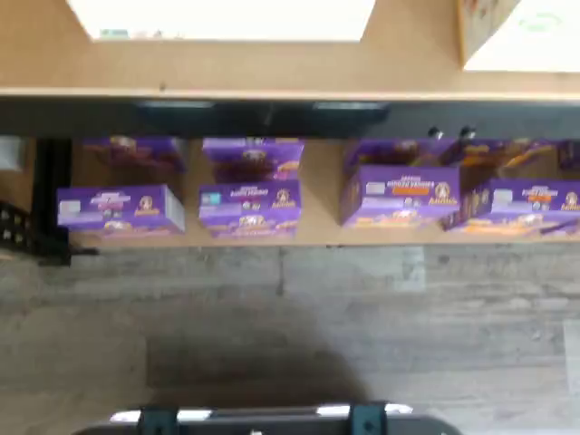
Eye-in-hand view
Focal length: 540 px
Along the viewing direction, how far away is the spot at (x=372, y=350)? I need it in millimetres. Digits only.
989
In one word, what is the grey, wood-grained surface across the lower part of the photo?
Floor
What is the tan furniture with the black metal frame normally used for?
Storing or displaying items
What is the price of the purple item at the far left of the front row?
The photo does not show what that item costs.
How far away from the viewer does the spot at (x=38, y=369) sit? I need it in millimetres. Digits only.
956
